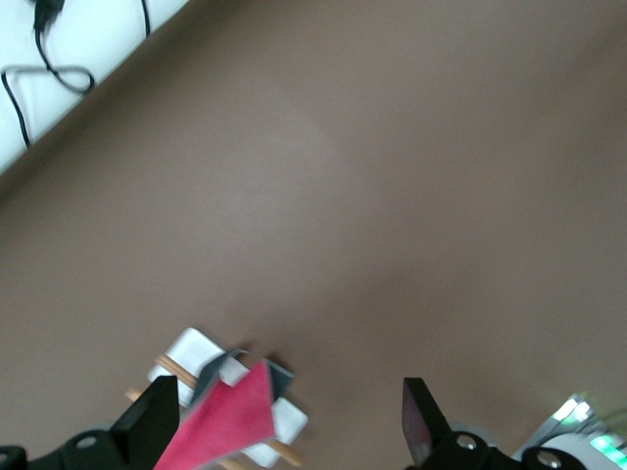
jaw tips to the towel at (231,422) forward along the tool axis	320mm.
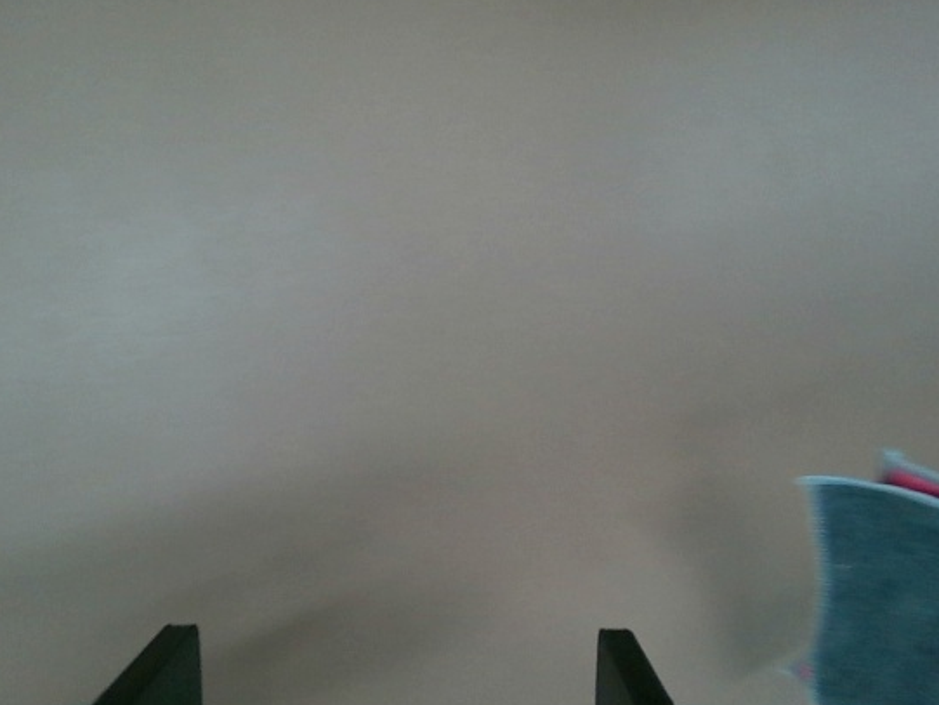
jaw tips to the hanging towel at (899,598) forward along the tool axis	172mm.
